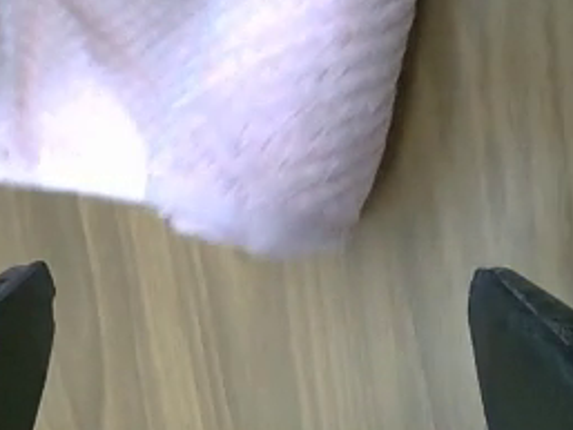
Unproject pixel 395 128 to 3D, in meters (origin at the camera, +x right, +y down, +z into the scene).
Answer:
(0.026, -0.021, 0.210)

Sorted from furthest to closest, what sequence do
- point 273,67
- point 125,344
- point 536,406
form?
point 125,344 → point 273,67 → point 536,406

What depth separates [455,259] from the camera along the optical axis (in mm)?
210

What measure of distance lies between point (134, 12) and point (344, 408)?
120 mm

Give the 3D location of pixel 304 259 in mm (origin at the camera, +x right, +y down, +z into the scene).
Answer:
(5, 12, 231)

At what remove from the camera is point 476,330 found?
0.15m

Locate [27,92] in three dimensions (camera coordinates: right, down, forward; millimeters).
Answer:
(-76, -36, 256)

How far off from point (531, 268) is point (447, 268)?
0.067ft

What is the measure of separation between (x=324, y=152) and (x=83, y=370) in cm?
12.7

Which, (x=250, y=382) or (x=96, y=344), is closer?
(x=250, y=382)

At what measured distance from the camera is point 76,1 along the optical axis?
0.780 feet

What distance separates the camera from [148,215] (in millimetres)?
251

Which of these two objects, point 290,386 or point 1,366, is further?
point 290,386

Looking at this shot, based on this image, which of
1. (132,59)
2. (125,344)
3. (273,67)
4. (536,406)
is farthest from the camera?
(125,344)

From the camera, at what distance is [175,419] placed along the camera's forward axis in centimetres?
26.4

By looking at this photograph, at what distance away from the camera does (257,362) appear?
0.24 metres

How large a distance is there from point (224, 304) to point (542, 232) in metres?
0.09

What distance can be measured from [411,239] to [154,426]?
0.349 feet

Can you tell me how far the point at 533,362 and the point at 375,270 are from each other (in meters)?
0.11

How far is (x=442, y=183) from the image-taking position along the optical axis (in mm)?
207

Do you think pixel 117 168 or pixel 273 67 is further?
pixel 117 168

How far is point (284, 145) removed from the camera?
7.65 inches

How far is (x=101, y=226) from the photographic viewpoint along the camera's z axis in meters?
0.26
